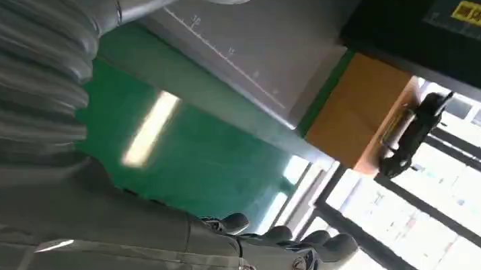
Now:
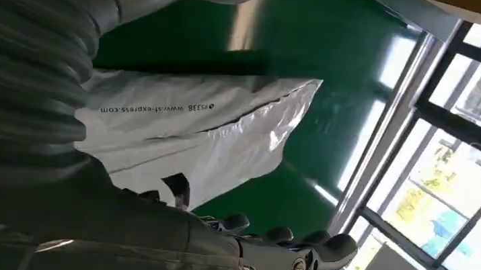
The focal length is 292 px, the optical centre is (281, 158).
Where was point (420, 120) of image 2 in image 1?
[317, 217]
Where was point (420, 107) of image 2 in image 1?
[319, 207]
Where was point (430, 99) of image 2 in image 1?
[326, 201]
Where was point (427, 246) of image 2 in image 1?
out of view
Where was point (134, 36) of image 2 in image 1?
out of view
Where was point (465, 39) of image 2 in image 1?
hidden
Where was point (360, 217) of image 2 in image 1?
out of view
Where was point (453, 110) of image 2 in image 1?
[344, 214]
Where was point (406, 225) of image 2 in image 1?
out of view
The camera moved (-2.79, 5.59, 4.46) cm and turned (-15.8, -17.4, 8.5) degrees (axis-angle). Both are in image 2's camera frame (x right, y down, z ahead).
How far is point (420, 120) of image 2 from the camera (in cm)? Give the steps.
Match in image 1: (317, 217)
Lens distortion: small
Corrected for the turn = (317, 217) rotated by (15.8, 17.4, -8.5) degrees = (416, 124)
Disparity in x = 416 - 420 = -4 px, too small to triangulate
Depth by eye ≈ 298.2 cm
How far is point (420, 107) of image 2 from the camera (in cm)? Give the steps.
Match in image 1: (319, 207)
Lens distortion: small
Corrected for the turn = (319, 207) rotated by (15.8, 17.4, -8.5) degrees = (417, 113)
Disparity in y = 113 - 107 = 6 px, too small to triangulate
Depth by eye ≈ 293.7 cm
